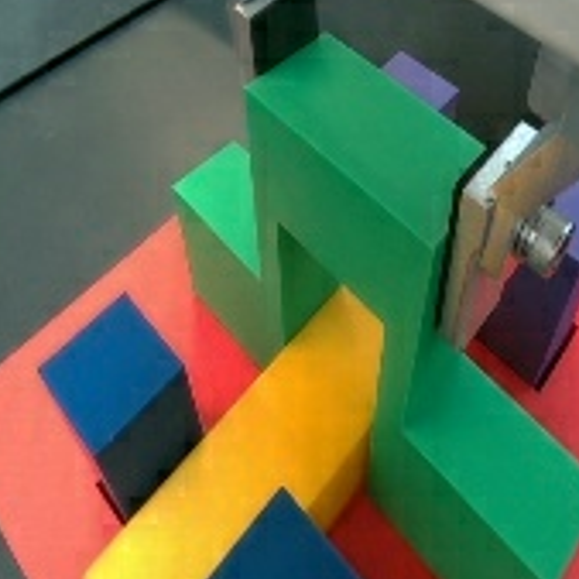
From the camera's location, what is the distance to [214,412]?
20.8cm

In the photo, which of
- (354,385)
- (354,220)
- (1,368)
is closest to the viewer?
(354,220)

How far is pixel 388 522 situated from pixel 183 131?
26.5 cm

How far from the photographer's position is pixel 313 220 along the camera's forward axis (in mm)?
135

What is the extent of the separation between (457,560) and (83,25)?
1.335 ft

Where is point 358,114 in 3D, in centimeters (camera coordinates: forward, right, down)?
(12.8, 1.6, -3.1)

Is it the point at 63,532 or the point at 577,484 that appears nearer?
the point at 577,484

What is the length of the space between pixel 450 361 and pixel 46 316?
0.782ft

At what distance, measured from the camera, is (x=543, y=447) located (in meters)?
0.139

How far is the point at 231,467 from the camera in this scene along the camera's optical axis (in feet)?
0.543

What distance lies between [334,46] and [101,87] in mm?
310

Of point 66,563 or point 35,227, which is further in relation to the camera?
point 35,227

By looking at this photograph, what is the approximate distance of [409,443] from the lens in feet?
0.468

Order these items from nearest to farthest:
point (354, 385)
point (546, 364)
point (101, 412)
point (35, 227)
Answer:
point (101, 412)
point (354, 385)
point (546, 364)
point (35, 227)

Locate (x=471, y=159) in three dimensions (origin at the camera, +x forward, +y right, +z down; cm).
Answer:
(11.8, 4.1, -2.2)

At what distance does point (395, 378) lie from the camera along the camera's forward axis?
13.5 centimetres

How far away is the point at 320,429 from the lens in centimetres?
17.0

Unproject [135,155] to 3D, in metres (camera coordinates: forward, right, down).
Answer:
(0.369, -0.101, -0.066)

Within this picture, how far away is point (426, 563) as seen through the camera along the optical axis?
0.170 m

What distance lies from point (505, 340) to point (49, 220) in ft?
0.899

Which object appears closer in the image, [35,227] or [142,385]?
[142,385]

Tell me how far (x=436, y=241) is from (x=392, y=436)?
0.059m

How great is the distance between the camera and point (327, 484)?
0.535 feet
